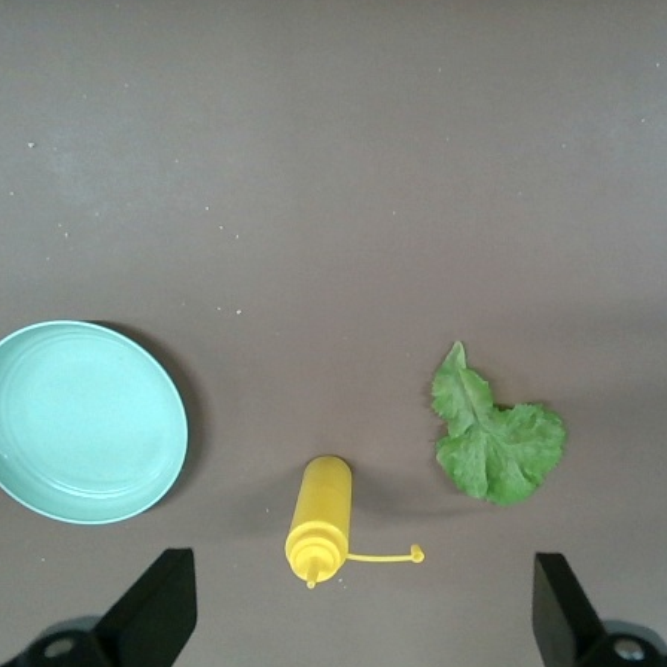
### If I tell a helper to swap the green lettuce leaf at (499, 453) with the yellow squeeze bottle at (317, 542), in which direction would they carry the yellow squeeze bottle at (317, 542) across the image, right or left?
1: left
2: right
2

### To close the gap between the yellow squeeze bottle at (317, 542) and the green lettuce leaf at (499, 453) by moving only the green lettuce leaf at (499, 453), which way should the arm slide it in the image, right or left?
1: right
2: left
2

